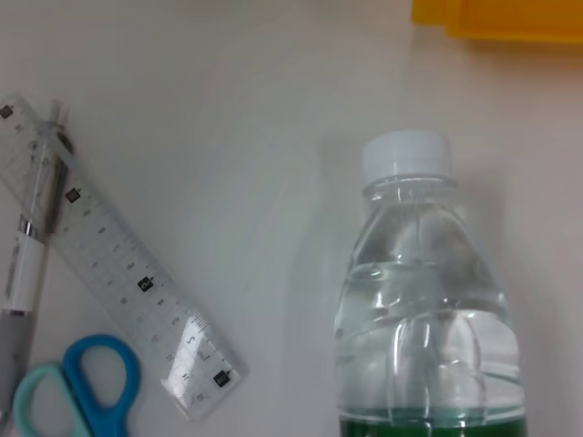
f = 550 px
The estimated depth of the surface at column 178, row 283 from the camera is 23.5 cm.
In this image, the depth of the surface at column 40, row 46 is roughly 27.0 cm.
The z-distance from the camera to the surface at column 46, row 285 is 24.2 cm.
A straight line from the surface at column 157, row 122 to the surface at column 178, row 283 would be 7.6 cm long.
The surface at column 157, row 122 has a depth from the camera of 25.4 cm.
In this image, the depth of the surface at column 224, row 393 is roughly 22.4 cm.
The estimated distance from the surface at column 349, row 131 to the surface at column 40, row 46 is 15.6 cm.
